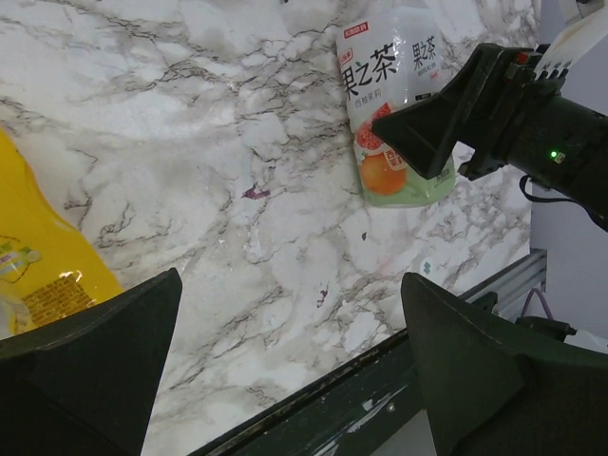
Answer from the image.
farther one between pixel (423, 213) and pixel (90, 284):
Pixel (423, 213).
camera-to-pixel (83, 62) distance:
9.2 inches.
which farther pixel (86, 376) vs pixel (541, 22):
Pixel (541, 22).
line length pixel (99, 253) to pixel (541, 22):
30.6 inches.
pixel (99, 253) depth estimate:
10.0 inches.
